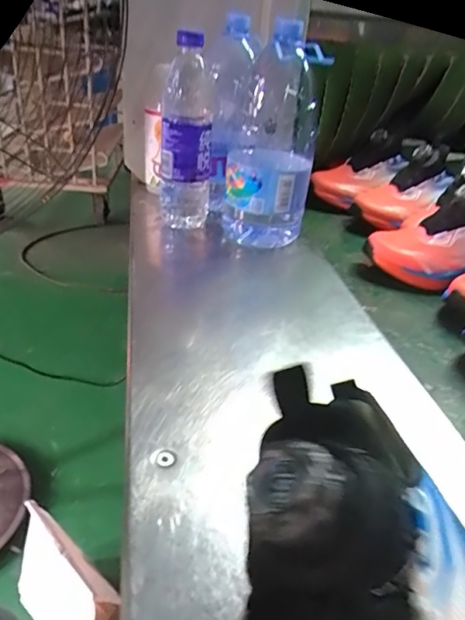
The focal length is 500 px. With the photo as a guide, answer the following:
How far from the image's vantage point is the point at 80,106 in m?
2.102

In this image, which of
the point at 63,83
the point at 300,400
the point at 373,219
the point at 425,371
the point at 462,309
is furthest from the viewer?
the point at 63,83

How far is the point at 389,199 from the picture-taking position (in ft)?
2.488

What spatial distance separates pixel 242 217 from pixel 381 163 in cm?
33.6

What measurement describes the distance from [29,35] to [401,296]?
6.616ft

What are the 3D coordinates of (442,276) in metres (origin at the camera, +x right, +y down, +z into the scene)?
(0.257, -0.041, 0.607)

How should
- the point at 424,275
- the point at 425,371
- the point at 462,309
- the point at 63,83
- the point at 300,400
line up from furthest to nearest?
1. the point at 63,83
2. the point at 424,275
3. the point at 462,309
4. the point at 425,371
5. the point at 300,400

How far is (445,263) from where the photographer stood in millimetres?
613

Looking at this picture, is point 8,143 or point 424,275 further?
point 8,143

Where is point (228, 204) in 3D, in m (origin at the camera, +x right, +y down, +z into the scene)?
(-0.005, -0.128, 0.601)

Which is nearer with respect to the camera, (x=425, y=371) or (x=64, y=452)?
(x=425, y=371)

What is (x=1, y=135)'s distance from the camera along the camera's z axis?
212.9 cm

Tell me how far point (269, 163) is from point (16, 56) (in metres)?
1.887

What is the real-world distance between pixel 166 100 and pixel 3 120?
1.876 metres

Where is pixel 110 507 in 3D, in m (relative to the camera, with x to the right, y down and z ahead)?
(-0.270, 0.437, 1.098)

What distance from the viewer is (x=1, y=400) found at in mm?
1359

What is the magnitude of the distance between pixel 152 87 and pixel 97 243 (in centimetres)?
143.6

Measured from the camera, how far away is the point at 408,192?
75.0 centimetres

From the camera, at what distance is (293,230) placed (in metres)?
0.646

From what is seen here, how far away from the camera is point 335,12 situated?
744 mm

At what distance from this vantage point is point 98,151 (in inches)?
85.55

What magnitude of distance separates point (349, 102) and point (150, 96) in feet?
1.077

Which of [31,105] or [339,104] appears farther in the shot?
[31,105]
